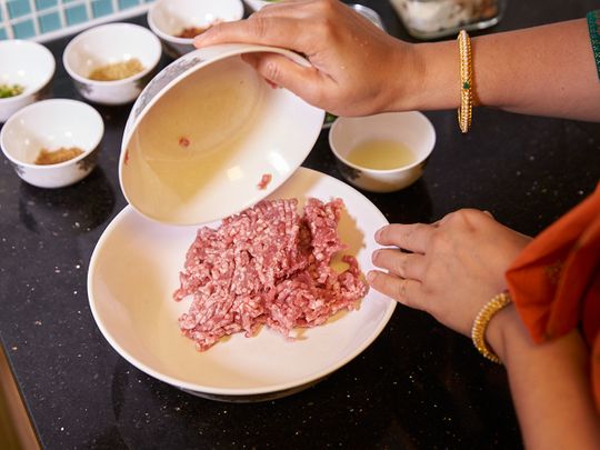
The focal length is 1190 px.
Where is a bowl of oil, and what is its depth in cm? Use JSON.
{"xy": [382, 149], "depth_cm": 103.5}
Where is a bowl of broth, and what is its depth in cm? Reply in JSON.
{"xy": [212, 138], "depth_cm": 92.9}
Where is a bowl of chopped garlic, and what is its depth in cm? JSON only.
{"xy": [112, 62], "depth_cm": 111.9}
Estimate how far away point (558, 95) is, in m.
0.901
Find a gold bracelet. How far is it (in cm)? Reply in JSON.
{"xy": [466, 81], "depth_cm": 89.4}
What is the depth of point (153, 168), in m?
0.903
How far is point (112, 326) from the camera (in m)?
0.850
